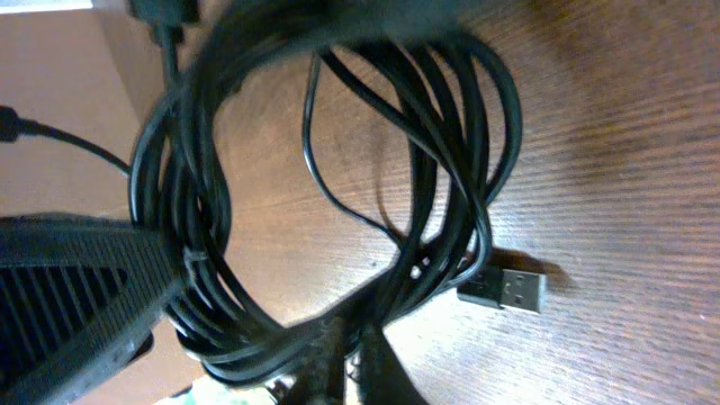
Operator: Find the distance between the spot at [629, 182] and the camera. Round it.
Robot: 9 cm
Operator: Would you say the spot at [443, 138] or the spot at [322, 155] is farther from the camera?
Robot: The spot at [322, 155]
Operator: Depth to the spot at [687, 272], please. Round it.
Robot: 8 cm
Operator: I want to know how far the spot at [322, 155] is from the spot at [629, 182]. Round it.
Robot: 14 cm
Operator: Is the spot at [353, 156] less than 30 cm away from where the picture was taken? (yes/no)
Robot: Yes
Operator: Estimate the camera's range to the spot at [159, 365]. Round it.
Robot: 76 cm
